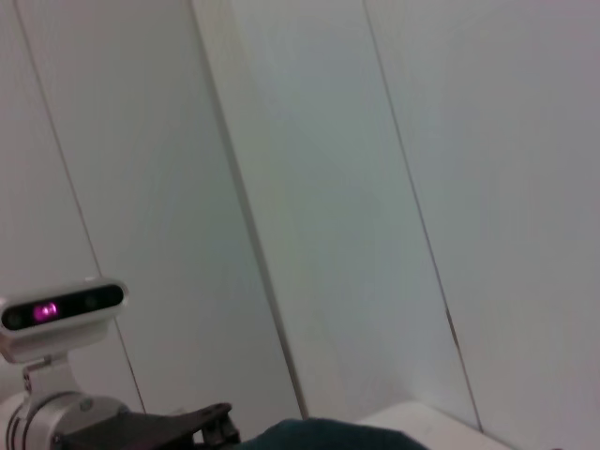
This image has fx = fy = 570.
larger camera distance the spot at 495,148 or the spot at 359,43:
the spot at 359,43
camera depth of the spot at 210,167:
1.12m
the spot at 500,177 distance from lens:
0.46m
